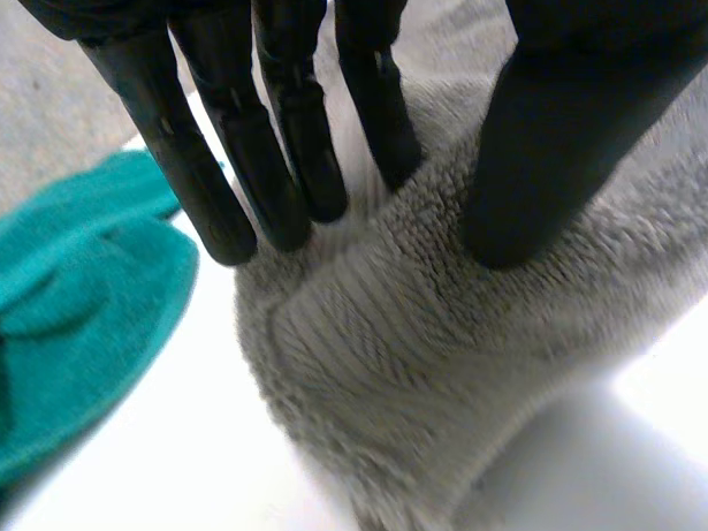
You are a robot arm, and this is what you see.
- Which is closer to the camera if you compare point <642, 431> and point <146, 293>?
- Point <642, 431>.
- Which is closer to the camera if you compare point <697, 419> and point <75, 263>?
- Point <697, 419>.
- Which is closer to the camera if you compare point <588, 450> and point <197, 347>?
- Point <588, 450>.
